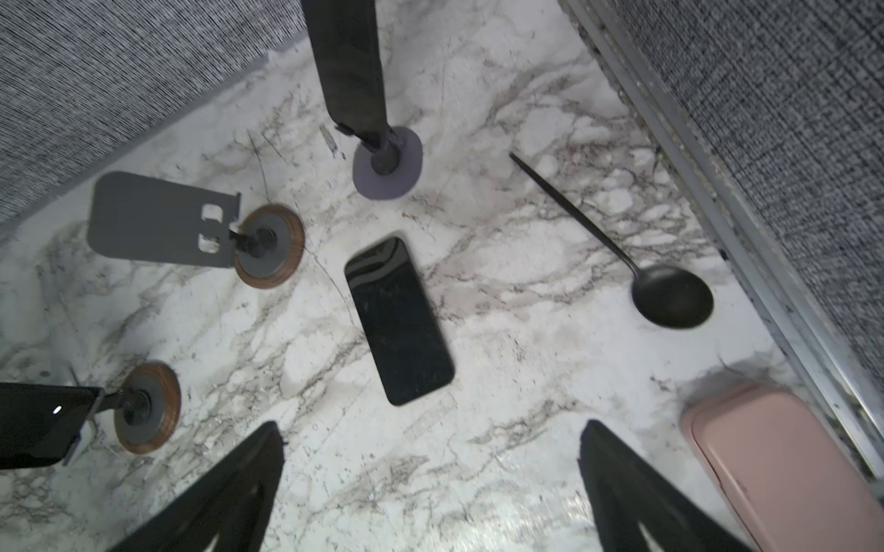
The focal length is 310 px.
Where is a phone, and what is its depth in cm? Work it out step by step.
Position in the image: (415, 369)
Endpoints: (368, 249), (425, 394)
Apparent size = √((425 − 368)² + (394 − 249)²) = 156 px
Real size ≈ 14.4 cm
Depth = focal length × real size / apparent size = 310 × 14.4 / 156 = 28.6 cm
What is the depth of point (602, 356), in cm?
26.4
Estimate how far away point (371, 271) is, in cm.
31.7
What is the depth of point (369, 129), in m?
0.269
